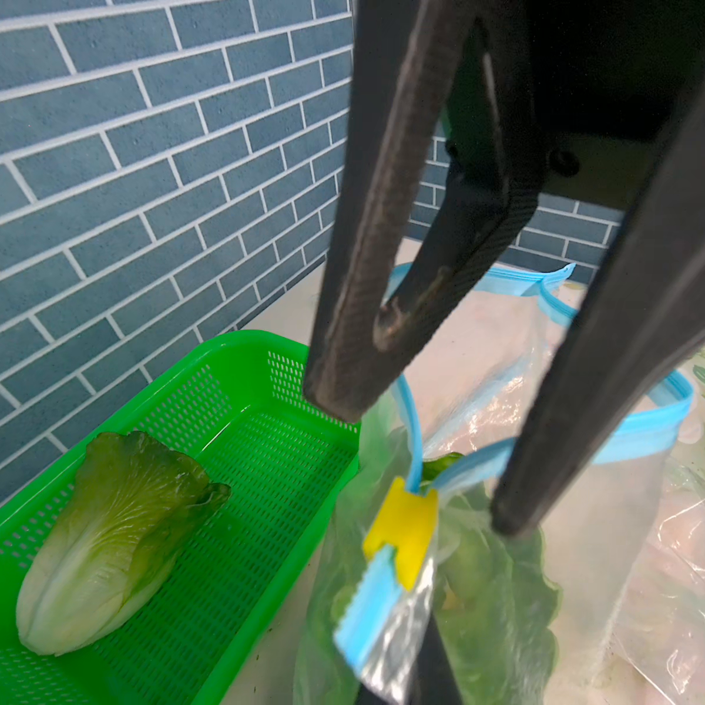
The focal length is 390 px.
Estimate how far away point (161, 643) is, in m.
0.357
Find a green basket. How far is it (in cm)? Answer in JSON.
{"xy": [225, 407], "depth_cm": 50.1}
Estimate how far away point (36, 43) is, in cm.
34.9
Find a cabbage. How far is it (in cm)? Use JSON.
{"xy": [142, 500], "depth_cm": 34.3}
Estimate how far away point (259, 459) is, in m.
0.479
